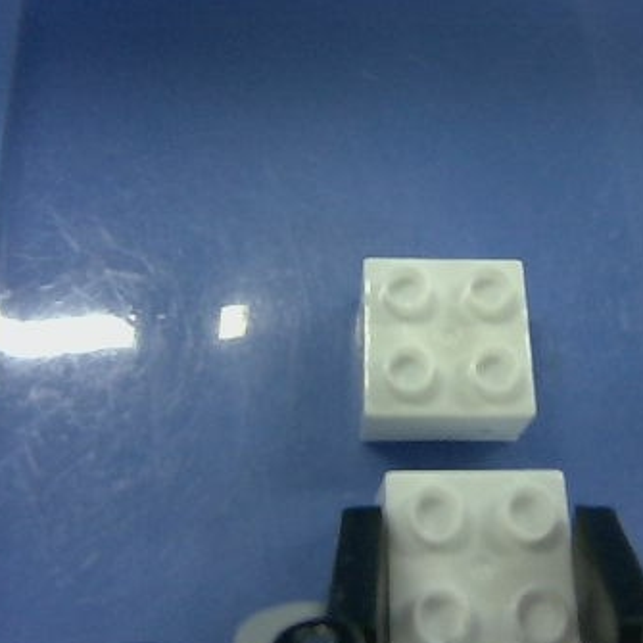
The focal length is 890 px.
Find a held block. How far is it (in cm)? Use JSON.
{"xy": [476, 597], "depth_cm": 14.3}
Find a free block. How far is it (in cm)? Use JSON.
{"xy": [448, 346], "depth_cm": 16.7}
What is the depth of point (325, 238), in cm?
19.8
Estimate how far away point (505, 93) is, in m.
0.22
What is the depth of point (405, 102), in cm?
21.7
